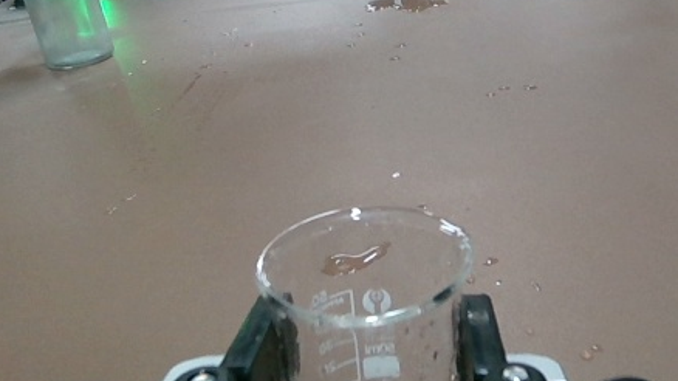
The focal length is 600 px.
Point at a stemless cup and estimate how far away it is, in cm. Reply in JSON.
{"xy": [361, 285], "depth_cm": 16.4}
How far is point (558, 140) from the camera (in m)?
0.37
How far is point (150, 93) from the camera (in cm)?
54.3
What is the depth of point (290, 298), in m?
0.15
